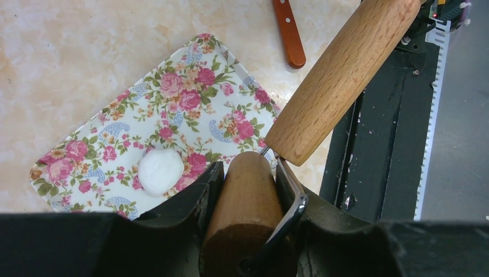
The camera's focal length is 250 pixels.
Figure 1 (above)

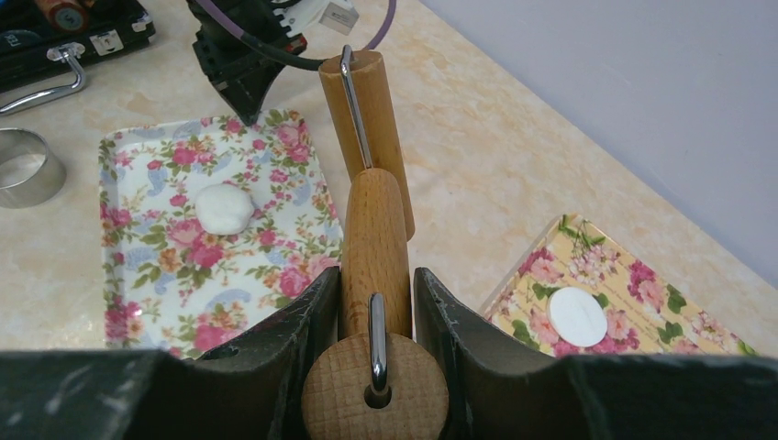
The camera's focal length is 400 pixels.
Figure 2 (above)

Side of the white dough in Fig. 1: left.
